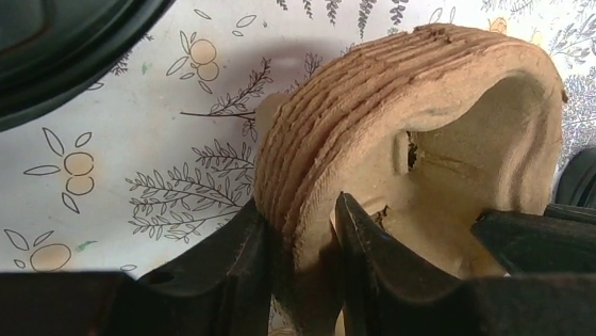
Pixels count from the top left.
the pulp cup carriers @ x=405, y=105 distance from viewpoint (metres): 0.099
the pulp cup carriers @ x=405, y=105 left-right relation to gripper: right
